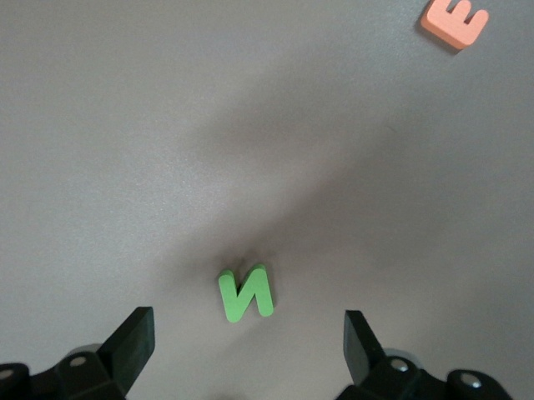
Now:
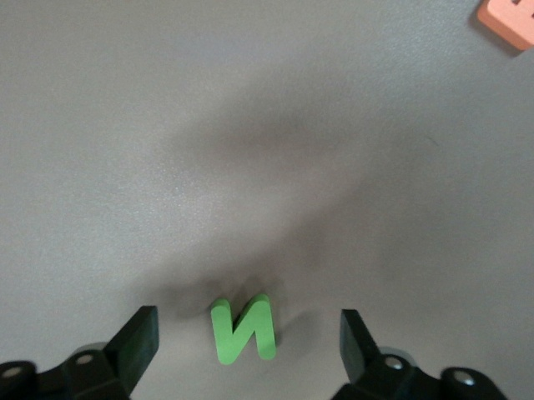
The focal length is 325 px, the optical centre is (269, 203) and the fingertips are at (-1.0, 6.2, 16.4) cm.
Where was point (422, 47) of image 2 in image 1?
[377, 51]
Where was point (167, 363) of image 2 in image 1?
[185, 326]
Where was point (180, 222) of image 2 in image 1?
[188, 209]
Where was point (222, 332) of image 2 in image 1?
[228, 296]
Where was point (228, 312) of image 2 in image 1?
[232, 279]
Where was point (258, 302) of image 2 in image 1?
[256, 270]
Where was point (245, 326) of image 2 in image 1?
[247, 290]
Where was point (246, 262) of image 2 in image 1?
[245, 239]
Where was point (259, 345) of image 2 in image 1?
[259, 305]
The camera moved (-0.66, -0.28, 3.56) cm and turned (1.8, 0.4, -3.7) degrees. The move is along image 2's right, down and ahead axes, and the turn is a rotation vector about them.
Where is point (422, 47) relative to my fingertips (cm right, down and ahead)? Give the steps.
Match in image 1: (377, 51)
Lens distortion: small
Without the rotation = (377, 51) rotated by (-1.8, -0.4, 3.7) degrees = (382, 71)
Disparity in x = 382 - 422 = -40 px
Pixels from centre = 382 - 269 = 113 px
Depth = (focal length * move right - pixels from centre * move ahead) / disparity = (325 * (-0.66) - 113 * 3.56) / (-40) = (-214.5 - 402.28) / (-40) = -616.78 / (-40) = 15.4 cm
Right of the camera = (x - centre x) * depth / focal length = (422 - 269) * 15.4 / 325 = 7.2 cm
Down from the camera = (y - centre y) * depth / focal length = (47 - 203) * 15.4 / 325 = -7.4 cm
From the fingertips = (right, down, depth) - fingertips = (7.2, -7.4, 15.4) - (-1.0, 6.2, 16.4) = (8.2, -13.6, -1.0) cm
Would closing now pinch that exact spot? no
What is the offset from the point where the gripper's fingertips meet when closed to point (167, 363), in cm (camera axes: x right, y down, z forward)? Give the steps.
Match in image 1: (185, 326)
Lens distortion: small
Without the rotation = (185, 326) rotated by (-1.8, -0.4, 3.7) degrees = (173, 332)
Disparity in y = 332 - 363 = -31 px
Pixels from centre = 332 - 203 = 129 px
Depth = (focal length * move down - pixels from centre * move ahead) / disparity = (325 * (-0.28) - 129 * 3.56) / (-31) = (-91 - 459.24) / (-31) = -550.24 / (-31) = 17.7 cm
Right of the camera = (x - centre x) * depth / focal length = (167 - 269) * 17.7 / 325 = -5.6 cm
Down from the camera = (y - centre y) * depth / focal length = (363 - 203) * 17.7 / 325 = 8.7 cm
From the fingertips = (right, down, depth) - fingertips = (-5.6, 8.7, 17.7) - (-1.0, 6.2, 16.4) = (-4.6, 2.5, 1.3) cm
Would closing now pinch that exact spot? no
